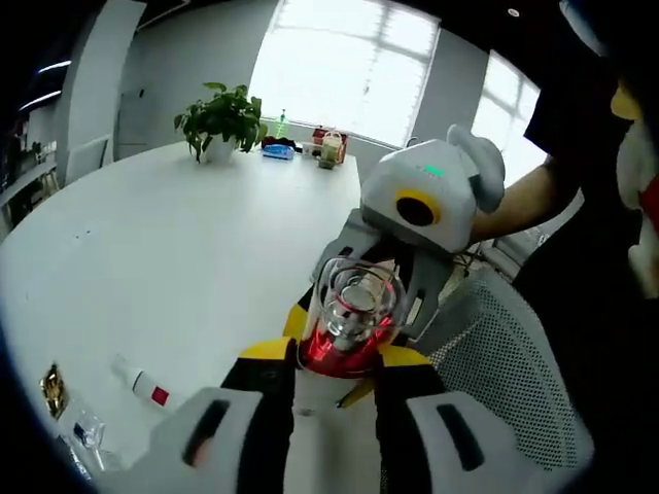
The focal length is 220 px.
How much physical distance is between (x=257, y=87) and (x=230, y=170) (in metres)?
1.868

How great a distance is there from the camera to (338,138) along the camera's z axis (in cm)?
93.3

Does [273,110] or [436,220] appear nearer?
[436,220]

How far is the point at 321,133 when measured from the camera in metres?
1.188

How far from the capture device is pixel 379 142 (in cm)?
207.8

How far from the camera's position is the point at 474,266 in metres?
2.208

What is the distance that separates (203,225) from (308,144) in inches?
36.34

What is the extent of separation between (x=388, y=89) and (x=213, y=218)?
2.244 metres

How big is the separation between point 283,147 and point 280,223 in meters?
0.712

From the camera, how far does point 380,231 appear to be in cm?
15.8

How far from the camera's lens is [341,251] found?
15.9 cm

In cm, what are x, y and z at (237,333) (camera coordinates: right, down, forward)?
(-11.1, 10.0, 21.9)

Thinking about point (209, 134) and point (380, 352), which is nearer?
point (380, 352)

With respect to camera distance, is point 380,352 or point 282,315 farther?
point 282,315

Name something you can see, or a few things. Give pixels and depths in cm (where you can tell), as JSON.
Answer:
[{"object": "red label", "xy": [160, 395]}, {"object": "white round table", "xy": [175, 236], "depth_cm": 32.3}, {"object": "grey mesh chair", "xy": [510, 385]}, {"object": "gold sachet", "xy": [50, 387]}, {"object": "potted plant", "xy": [219, 121], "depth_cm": 59.9}, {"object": "white bottle", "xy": [143, 383]}]

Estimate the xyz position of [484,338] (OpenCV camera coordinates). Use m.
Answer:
(0.145, 0.088, 0.158)

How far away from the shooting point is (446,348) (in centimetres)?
19.0

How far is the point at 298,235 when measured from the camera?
432 millimetres
